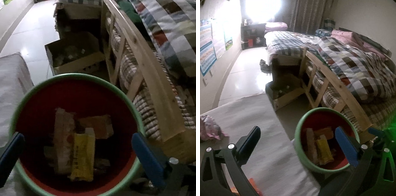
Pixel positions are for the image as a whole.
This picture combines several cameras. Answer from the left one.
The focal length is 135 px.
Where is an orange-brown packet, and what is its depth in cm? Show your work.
Pixel: (98, 125)
Edge pixels: (94, 116), (97, 139)
Span in pixels = √((97 − 94)² + (139 − 116)²) = 23 px
Physical span ≈ 5.8 cm
Distance = focal length × physical span / span in pixels = 135 × 5.8 / 23 = 34.0 cm
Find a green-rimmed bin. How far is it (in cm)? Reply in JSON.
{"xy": [26, 97], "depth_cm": 24.7}
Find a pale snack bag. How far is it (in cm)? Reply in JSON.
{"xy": [63, 139], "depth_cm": 30.9}
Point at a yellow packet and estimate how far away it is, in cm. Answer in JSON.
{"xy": [82, 159], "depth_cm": 28.4}
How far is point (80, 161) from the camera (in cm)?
28.1
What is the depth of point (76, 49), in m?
0.834
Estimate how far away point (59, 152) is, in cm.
29.9
